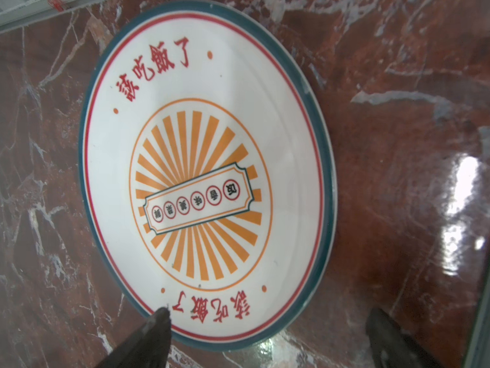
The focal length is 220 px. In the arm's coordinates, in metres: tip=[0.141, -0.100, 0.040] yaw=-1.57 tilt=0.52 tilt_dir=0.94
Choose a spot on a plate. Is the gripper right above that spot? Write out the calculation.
Plate: pixel (206, 162)
Going straight down, the gripper lands at: (280, 291)
Offset right in the image ≈ -0.049 m
Offset up in the image ≈ 0.060 m
Image right, in the arm's axes = (cos(yaw), sin(yaw)) = (cos(-1.57), sin(-1.57)) = (0.001, -1.000)
Image up, in the arm's axes = (-sin(yaw), cos(yaw)) = (1.000, 0.001)
Move = offset right × image right + offset up × image up = -0.049 × (0.001, -1.000) + 0.060 × (1.000, 0.001) = (0.060, 0.049) m
New position = tip + move = (0.141, -0.100) + (0.060, 0.049) = (0.201, -0.051) m
Distance to move = √(0.060² + 0.049²) = 0.077 m
Lined up (within 0.02 m)? 0.077 ≥ 0.02, so no
